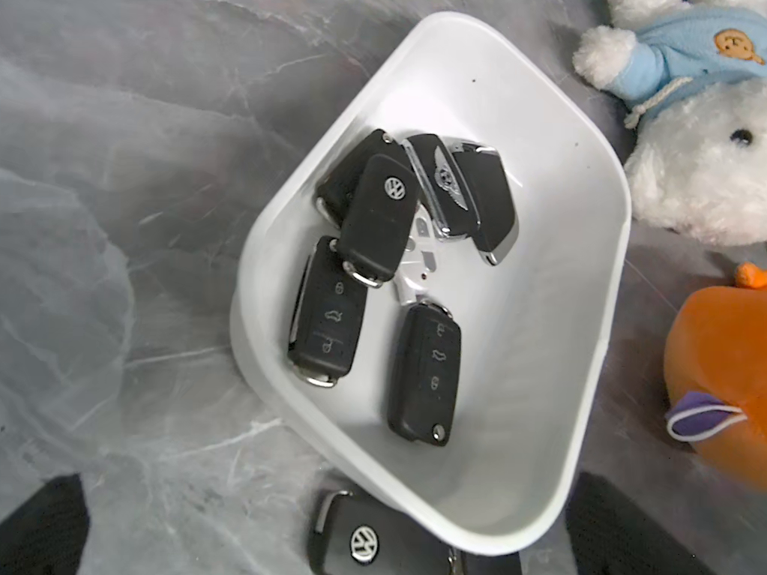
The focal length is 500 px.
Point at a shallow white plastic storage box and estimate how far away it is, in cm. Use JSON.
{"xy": [558, 264], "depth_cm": 31.0}
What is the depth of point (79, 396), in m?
0.204
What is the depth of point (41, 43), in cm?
25.5
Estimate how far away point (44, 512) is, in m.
0.083
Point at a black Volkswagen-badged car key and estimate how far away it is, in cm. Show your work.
Location: (428, 354)
Opposite edges: (392, 367), (458, 377)
Apparent size = sqrt((458 - 392)^2 + (377 - 367)^2) = 67 px
Physical size ≈ 3.6 cm
Depth = focal length * physical size / apparent size = 500 * 3.6 / 67 = 26.9 cm
